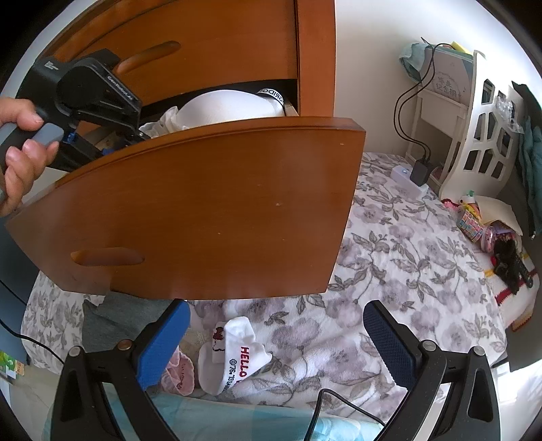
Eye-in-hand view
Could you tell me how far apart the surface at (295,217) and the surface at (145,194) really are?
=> I get 8.1cm.
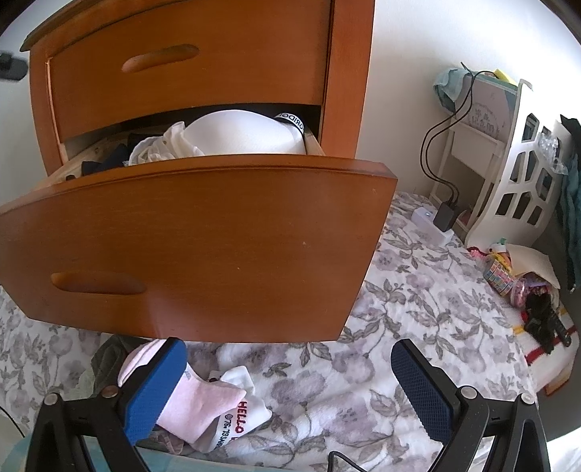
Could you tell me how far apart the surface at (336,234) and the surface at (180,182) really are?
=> I get 7.7cm.
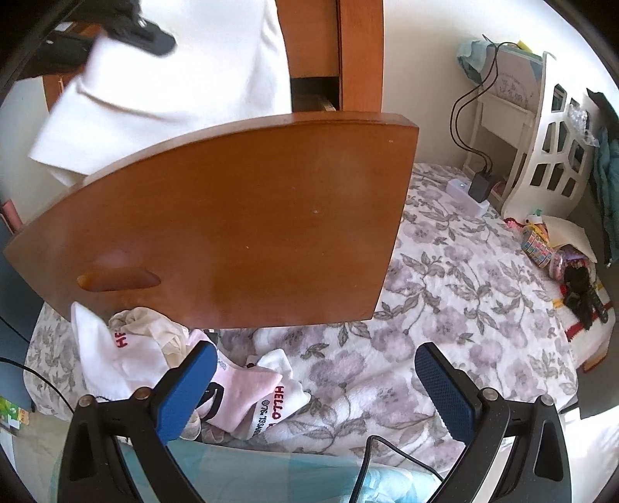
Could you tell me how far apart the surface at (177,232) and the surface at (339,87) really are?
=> I get 22.2cm.
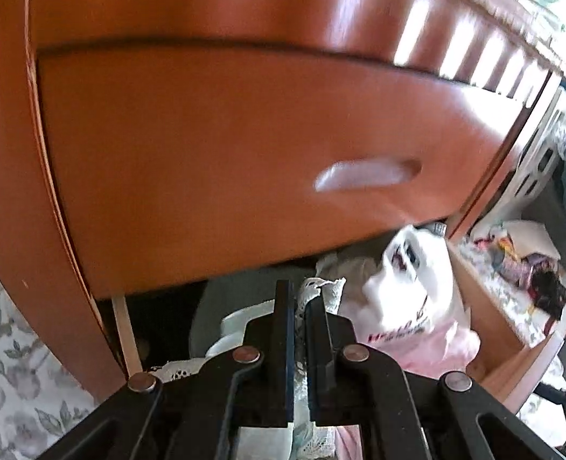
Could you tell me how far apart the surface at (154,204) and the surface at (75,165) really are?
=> I get 4.4cm.
